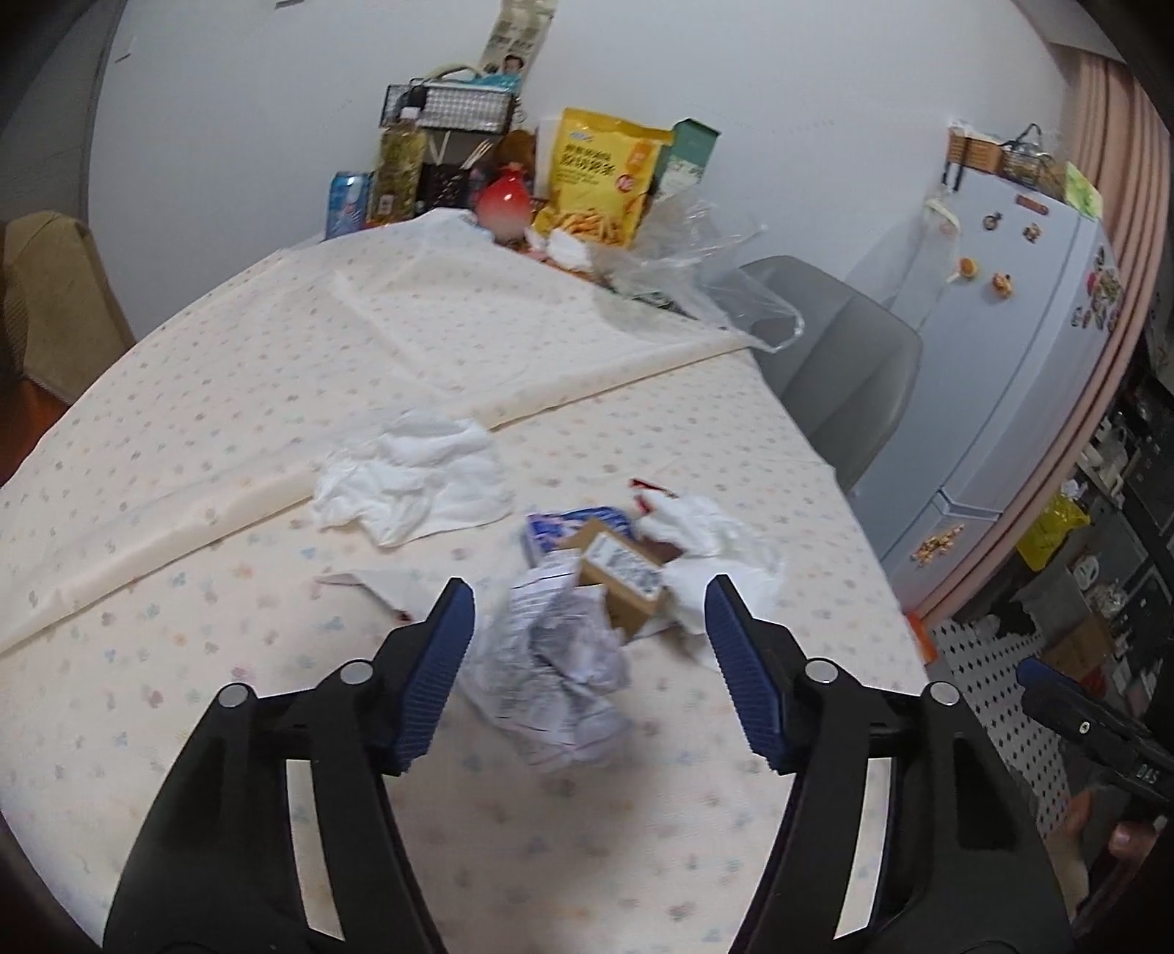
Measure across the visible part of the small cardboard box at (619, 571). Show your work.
True size ≈ 4.6 cm
Edges: (582, 527), (654, 613)
Size in the image = √((654 − 582)² + (613 − 527)²) = 112 px
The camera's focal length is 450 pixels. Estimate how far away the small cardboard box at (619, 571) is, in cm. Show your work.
Distance from the camera = focal length × true size ÷ size in the image = 450 × 4.6 ÷ 112 = 18.5 cm
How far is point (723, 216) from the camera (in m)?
0.420
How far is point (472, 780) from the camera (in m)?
0.135
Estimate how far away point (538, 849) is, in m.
0.120
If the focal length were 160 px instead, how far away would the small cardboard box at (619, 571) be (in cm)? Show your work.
Distance from the camera = focal length × true size ÷ size in the image = 160 × 4.6 ÷ 112 = 6.6 cm
